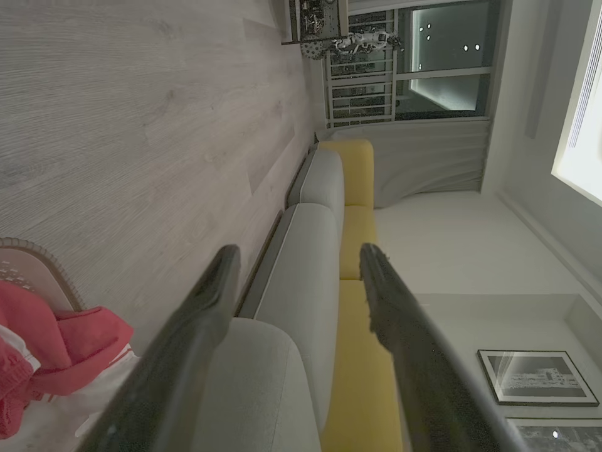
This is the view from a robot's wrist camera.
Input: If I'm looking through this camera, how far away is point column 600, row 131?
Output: 250.2 cm
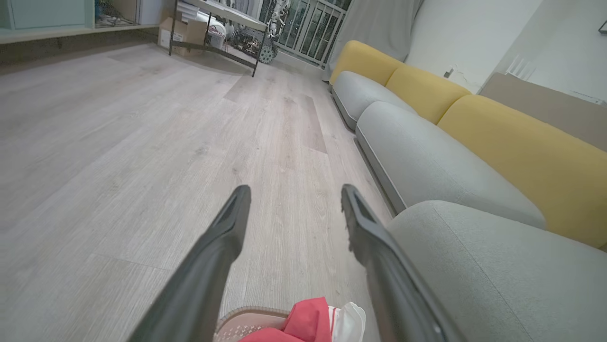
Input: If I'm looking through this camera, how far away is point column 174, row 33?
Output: 176.4 cm
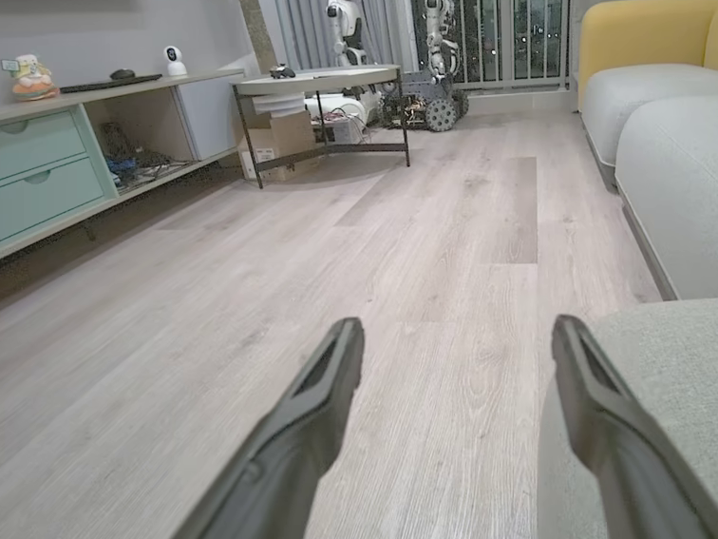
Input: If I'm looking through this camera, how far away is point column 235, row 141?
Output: 234.7 cm
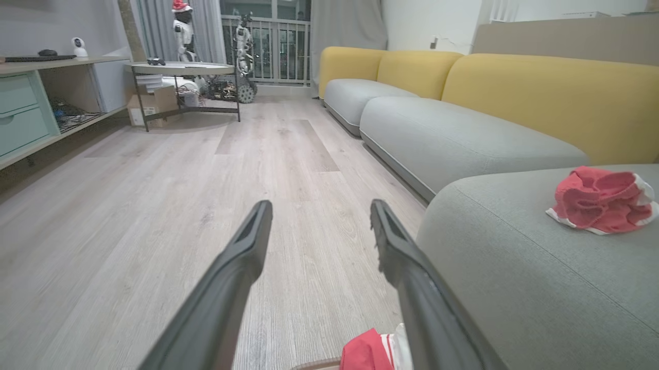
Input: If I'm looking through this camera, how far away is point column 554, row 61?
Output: 111.1 cm
